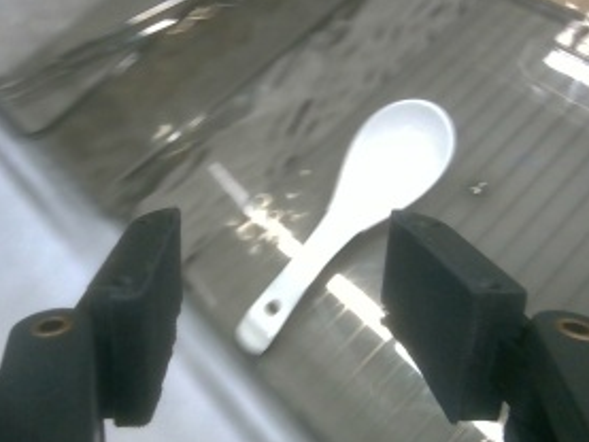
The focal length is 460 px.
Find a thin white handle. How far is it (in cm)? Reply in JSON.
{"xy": [266, 317], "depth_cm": 19.2}
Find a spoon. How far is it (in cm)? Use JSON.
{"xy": [396, 160], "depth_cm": 20.7}
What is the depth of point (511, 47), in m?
0.25
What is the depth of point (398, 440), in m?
0.17
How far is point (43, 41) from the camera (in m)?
0.31
